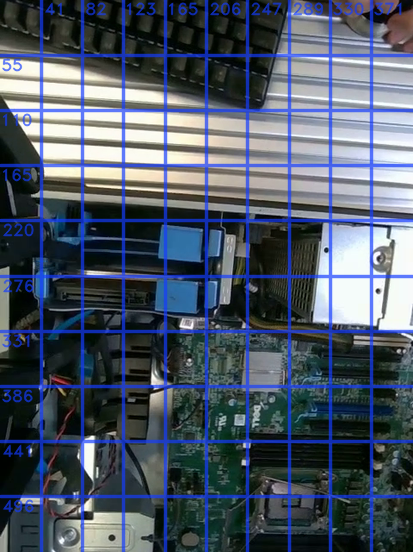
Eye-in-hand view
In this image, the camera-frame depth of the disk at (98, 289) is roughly 8 in.
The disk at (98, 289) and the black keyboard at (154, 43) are 10 in apart.
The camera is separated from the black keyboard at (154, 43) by 12 in.
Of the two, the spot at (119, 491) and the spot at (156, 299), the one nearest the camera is the spot at (156, 299).
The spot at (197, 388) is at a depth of 14 in.
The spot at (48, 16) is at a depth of 12 in.
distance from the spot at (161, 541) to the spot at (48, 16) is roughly 22 in
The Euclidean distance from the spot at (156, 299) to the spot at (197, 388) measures 7 in.
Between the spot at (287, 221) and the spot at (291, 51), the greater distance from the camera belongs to the spot at (291, 51).
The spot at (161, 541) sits 15 in from the camera.
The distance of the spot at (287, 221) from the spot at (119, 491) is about 11 in.
